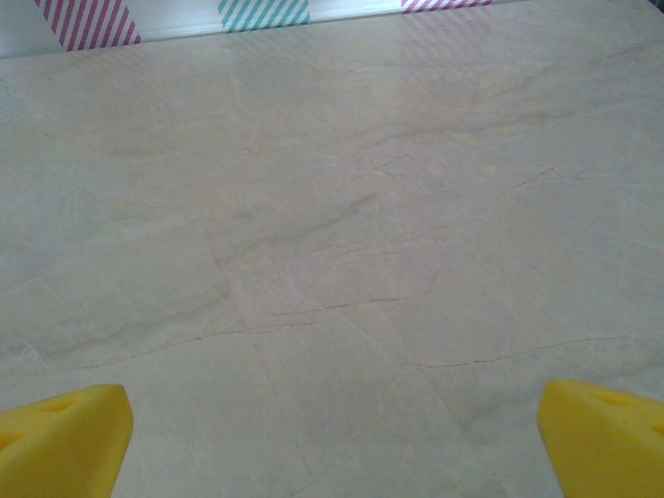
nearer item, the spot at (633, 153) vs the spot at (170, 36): the spot at (633, 153)
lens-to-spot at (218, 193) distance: 9.8 inches
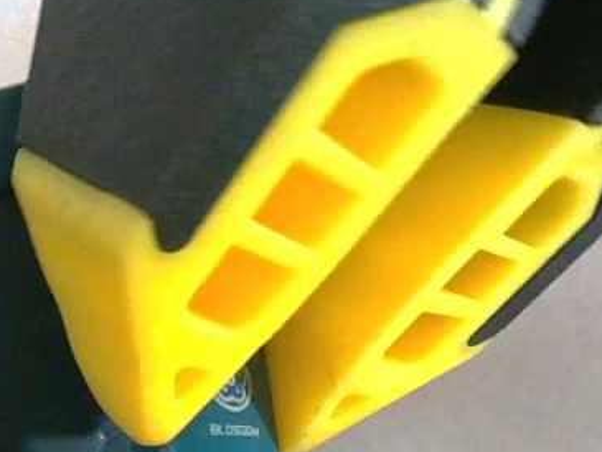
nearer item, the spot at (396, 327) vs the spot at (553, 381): the spot at (396, 327)
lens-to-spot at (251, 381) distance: 3.7 inches
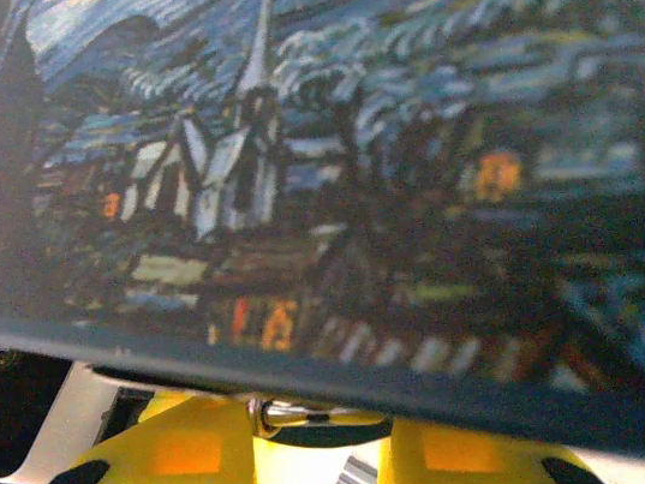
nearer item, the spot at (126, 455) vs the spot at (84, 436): the spot at (126, 455)
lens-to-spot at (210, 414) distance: 3.0 inches
